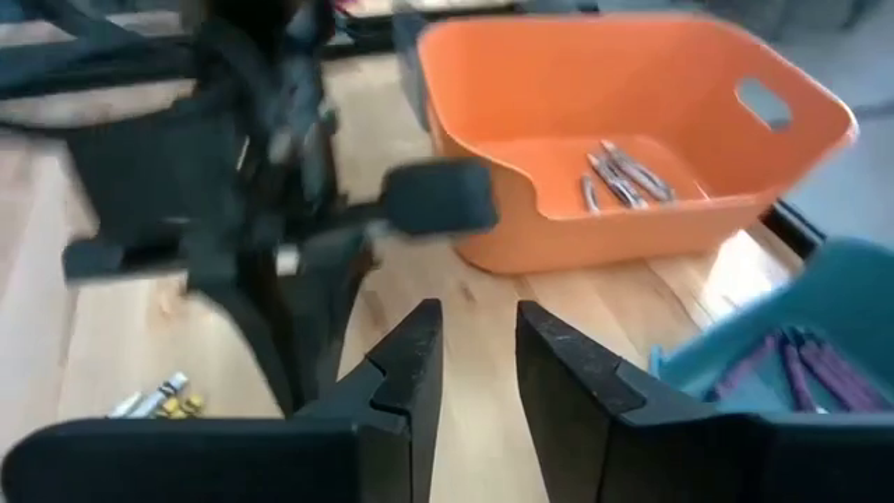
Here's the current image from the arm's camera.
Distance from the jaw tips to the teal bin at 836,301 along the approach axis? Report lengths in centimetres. The teal bin lies ahead of the gripper tips, along the gripper axis, by 16.7 cm.
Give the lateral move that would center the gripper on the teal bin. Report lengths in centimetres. For the fingers to line up with the teal bin, the hand should shift 24.5 cm to the right.
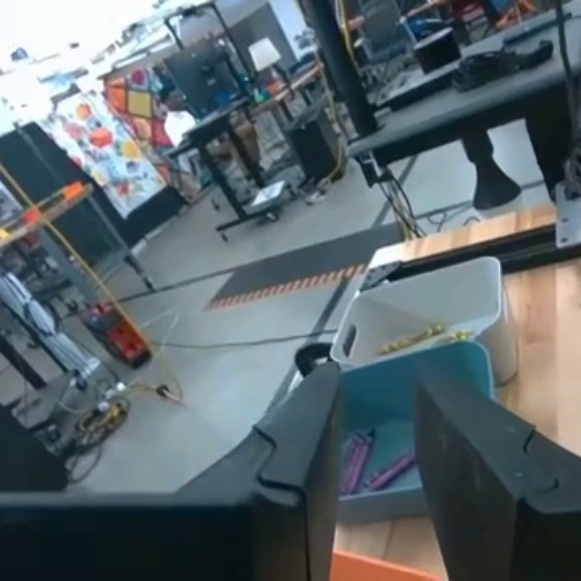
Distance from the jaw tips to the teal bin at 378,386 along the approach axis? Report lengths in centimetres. The teal bin lies ahead of the gripper tips, along the gripper axis, by 38.9 cm.
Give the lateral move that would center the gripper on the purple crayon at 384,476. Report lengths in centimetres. For the fingers to line up with the purple crayon at 384,476, the hand should shift 4.2 cm to the right.
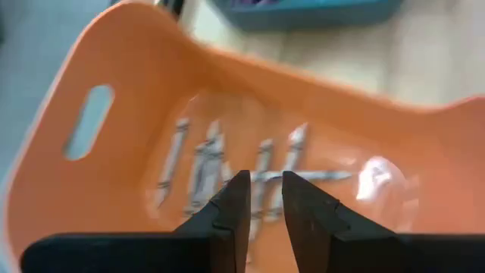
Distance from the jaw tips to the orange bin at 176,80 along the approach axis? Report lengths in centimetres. The orange bin at 176,80 lies ahead of the gripper tips, along the gripper axis, by 13.8 cm.
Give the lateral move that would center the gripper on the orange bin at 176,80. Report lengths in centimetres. For the fingers to line up with the orange bin at 176,80, the hand should shift 7.5 cm to the left.
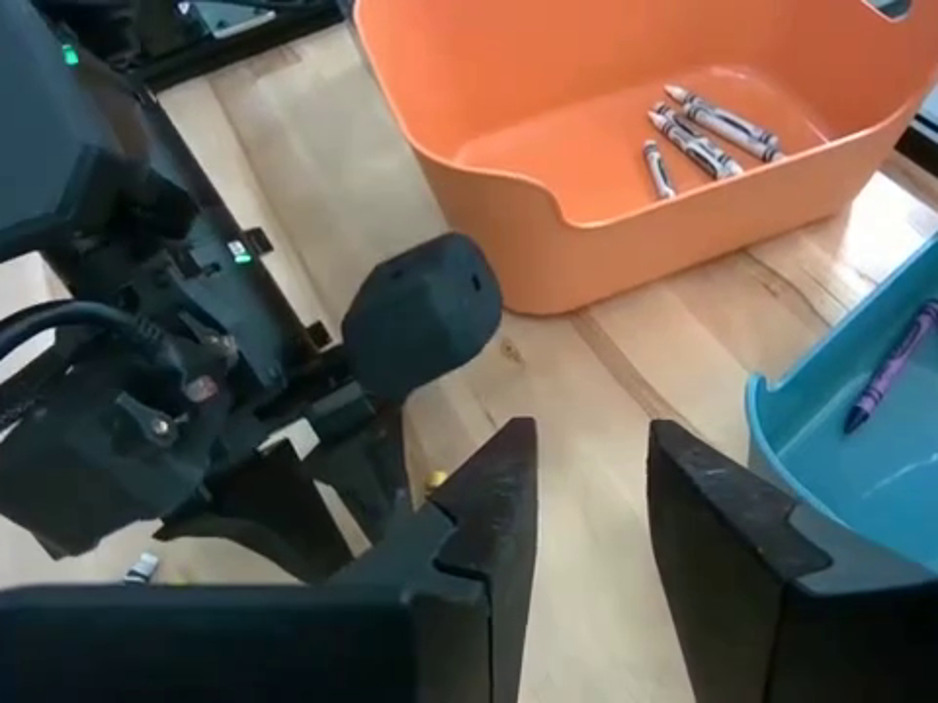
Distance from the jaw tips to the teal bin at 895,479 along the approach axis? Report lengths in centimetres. The teal bin lies ahead of the gripper tips, along the gripper axis, by 14.2 cm.
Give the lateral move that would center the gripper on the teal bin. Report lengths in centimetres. For the fingers to line up with the teal bin, the hand should shift 14.3 cm to the right.
